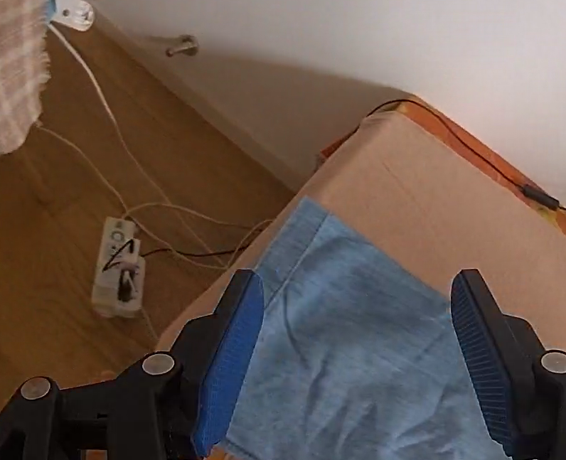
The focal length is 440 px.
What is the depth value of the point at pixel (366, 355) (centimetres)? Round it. 31
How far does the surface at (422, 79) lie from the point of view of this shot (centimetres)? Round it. 65
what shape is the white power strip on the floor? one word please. rectangular
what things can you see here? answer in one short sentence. there's a folded cloth on a covered table, a power strip with cables on the floor, a door stop, a bit of checked fabric and two gripper fingers.
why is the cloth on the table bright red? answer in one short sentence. it isn't red, the cloth on the table is blue.
